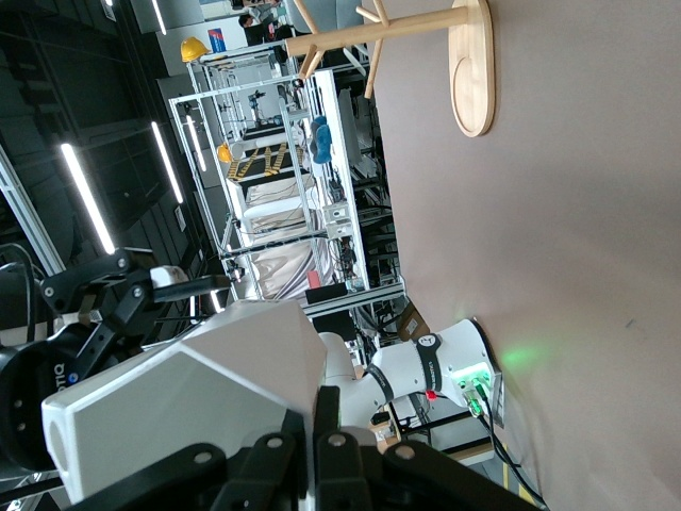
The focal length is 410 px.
the depth at the surface at 602,179? Tell me briefly.
Around 17.9 inches.
Can you tell how far the surface at 201,335 is from the camera? Answer in a sentence.
It's 6.2 inches away.
What's the range from the camera to the surface at 282,327? Tell me briefly.
Estimated at 6.9 inches.
Work out whether the surface at 44,465 or the surface at 80,446 is the more distant one. Answer in a sentence.
My answer is the surface at 44,465.
When you look at this photo, can you tell me which of the two, the surface at 17,493 or the surface at 260,367, is positioned farther away from the camera that took it? Tell me briefly.
Looks like the surface at 17,493.
